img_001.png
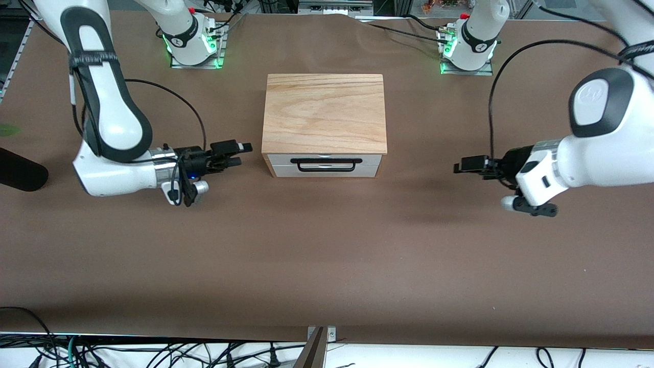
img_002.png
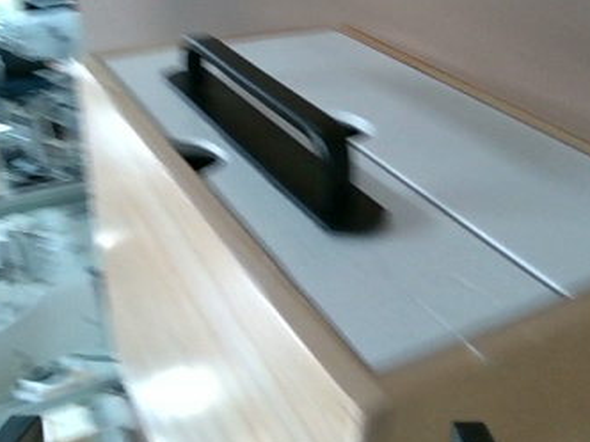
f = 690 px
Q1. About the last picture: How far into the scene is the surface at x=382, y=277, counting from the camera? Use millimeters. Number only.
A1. 247

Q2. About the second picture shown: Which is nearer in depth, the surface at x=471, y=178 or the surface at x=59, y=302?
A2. surface at x=471, y=178

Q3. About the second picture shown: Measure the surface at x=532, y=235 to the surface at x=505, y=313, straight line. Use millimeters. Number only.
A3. 54

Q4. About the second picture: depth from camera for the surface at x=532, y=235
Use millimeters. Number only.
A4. 272

